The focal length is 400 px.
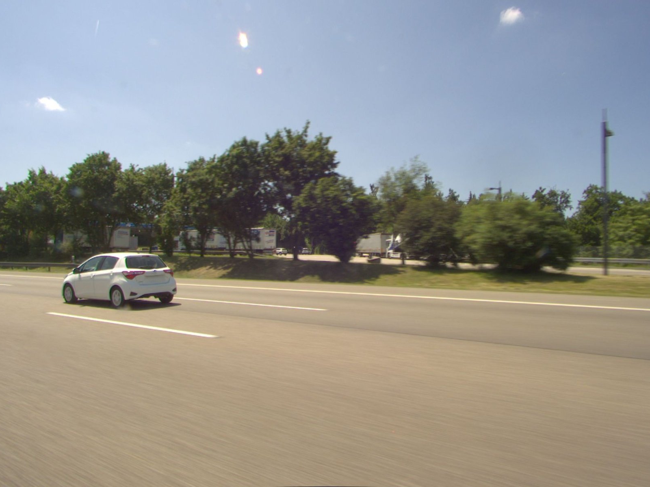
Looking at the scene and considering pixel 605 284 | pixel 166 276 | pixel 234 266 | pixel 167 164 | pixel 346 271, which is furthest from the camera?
pixel 167 164

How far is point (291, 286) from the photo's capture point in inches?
664

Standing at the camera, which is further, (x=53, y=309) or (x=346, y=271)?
(x=346, y=271)

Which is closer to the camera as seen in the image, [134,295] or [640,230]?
[134,295]

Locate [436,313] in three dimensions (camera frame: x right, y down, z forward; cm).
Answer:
(269, 163, 960)

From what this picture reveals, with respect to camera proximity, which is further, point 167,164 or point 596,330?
point 167,164

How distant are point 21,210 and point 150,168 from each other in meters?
19.4

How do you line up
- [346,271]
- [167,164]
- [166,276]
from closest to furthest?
[166,276], [346,271], [167,164]

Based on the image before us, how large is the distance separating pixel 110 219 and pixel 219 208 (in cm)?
2127

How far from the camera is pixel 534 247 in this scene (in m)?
21.3

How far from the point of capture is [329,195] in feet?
81.8

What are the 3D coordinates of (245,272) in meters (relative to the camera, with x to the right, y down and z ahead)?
(-5.89, 2.07, 29.57)

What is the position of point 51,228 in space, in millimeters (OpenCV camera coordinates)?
(-35468, -1852, 51669)

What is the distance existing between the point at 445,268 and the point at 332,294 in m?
12.7

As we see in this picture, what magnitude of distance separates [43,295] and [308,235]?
1630 cm

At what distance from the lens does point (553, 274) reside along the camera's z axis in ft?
68.6

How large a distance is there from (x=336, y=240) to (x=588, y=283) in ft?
45.0

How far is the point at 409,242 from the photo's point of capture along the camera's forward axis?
2473 cm

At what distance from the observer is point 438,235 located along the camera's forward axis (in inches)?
922

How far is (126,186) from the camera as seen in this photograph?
132ft

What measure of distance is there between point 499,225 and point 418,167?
8.60 meters

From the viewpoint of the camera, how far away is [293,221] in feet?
92.6

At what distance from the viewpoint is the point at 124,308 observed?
35.1 ft
